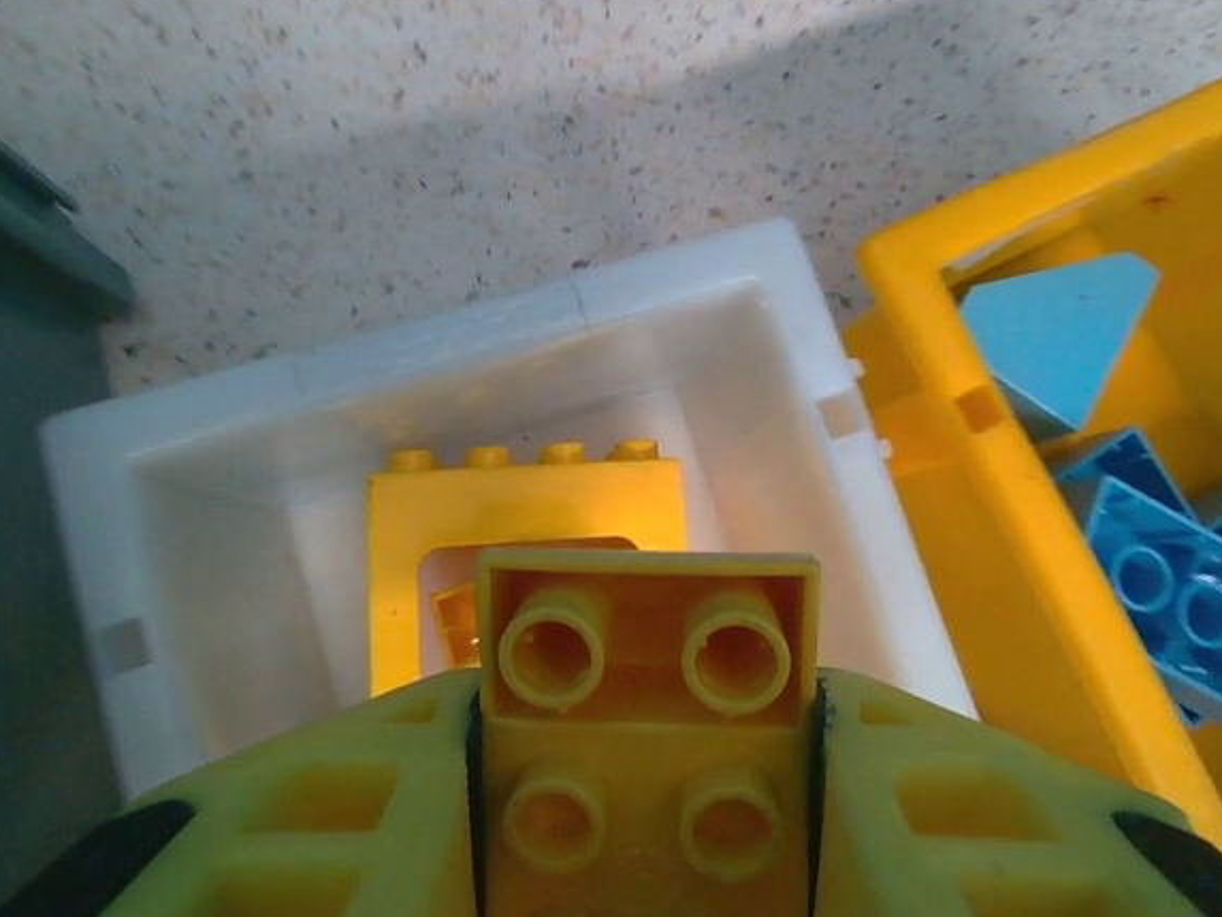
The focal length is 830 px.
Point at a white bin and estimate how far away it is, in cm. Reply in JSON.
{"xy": [455, 361], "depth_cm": 13.0}
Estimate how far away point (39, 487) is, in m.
0.134
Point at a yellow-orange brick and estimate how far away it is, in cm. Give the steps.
Location: (649, 638)
Endpoints: (485, 735), (809, 735)
Size in pixels = 809 - 485 = 324 px
Actual size ~ 2.9 cm
Depth = focal length * actual size / size in pixels = 830 * 2.9 / 324 = 7.4 cm
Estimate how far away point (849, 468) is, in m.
0.133
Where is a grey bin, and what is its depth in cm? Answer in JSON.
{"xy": [7, 327], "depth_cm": 14.4}
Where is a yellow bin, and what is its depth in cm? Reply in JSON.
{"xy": [977, 436], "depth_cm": 13.7}
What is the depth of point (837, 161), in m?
0.231
